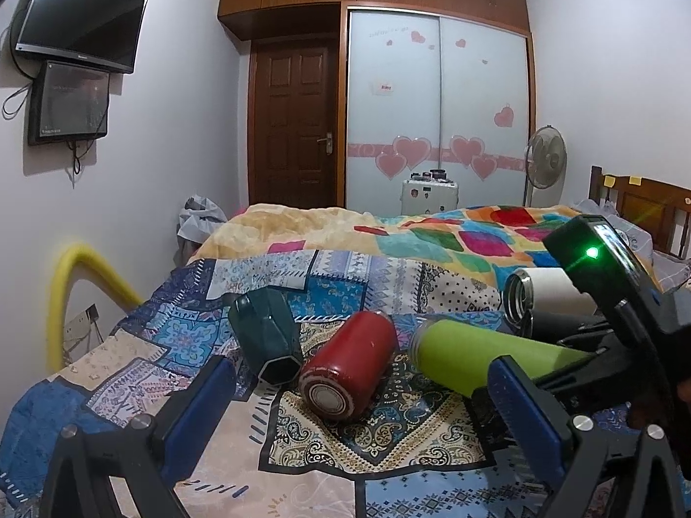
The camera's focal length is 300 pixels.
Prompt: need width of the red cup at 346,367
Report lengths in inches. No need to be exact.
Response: 2 inches

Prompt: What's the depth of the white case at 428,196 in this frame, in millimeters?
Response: 1782 millimeters

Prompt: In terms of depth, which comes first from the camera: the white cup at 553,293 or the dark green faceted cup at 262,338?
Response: The dark green faceted cup

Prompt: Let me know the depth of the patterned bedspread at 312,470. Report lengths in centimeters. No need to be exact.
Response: 18 centimeters

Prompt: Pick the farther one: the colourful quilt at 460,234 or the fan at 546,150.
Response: The fan

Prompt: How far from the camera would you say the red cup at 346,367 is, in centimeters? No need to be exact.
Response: 22 centimeters

